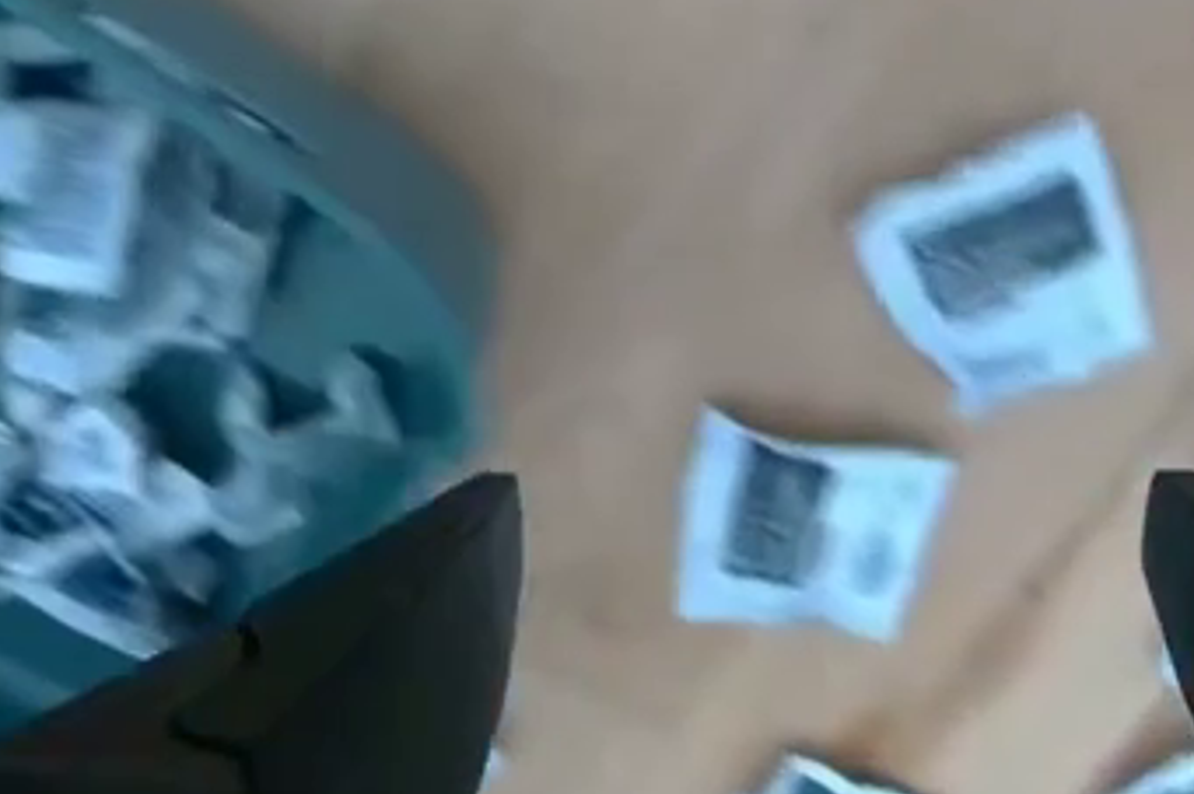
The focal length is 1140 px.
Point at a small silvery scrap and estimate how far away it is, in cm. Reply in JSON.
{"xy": [999, 243], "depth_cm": 22.9}
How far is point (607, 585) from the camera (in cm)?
26.5
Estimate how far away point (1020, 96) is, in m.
0.22
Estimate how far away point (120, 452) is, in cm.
23.5
